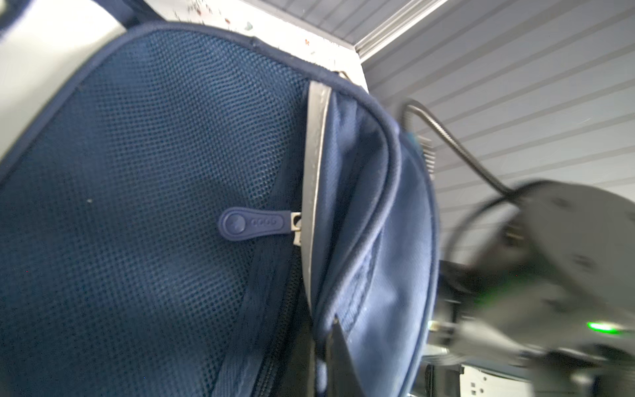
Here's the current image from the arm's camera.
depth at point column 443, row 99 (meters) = 0.60
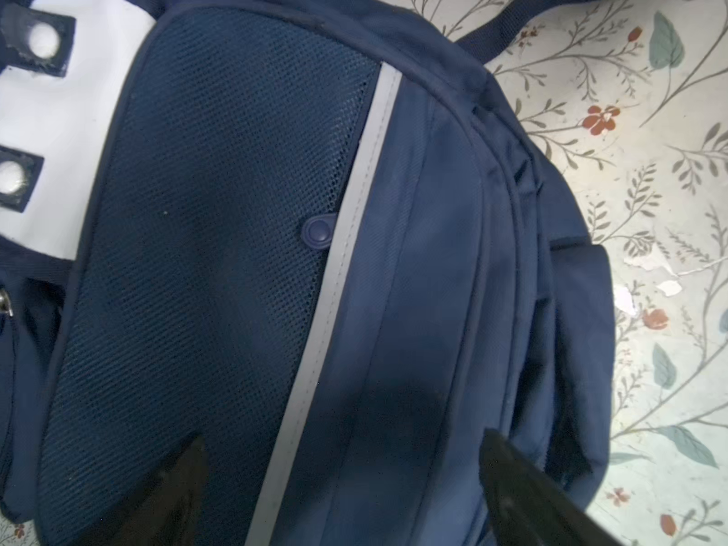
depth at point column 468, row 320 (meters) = 0.12
